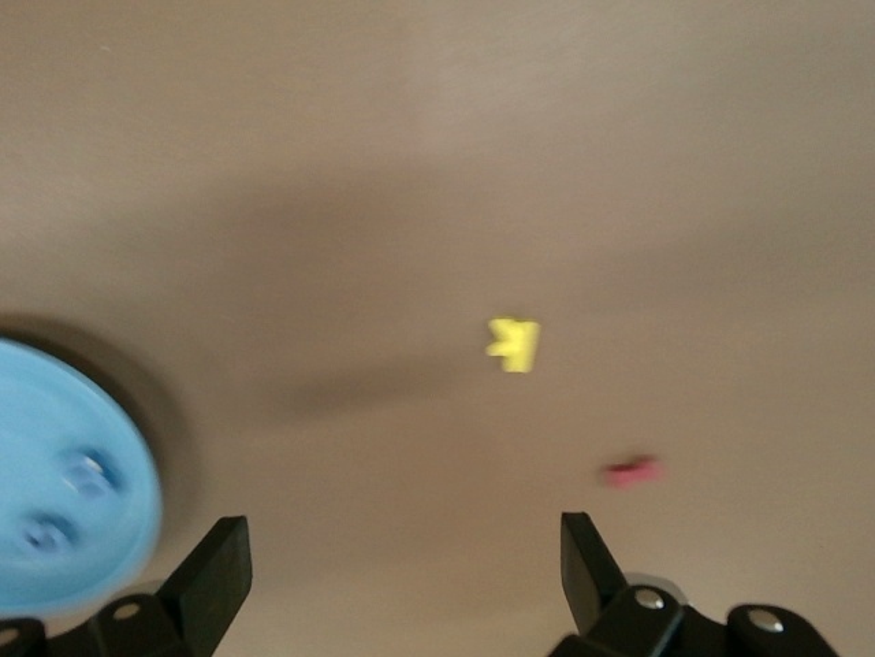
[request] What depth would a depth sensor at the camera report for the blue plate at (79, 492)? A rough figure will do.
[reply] 34 centimetres
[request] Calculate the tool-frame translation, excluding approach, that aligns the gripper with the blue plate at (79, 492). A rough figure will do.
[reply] 22 centimetres left, then 6 centimetres down
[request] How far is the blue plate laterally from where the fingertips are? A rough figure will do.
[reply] 22 centimetres left
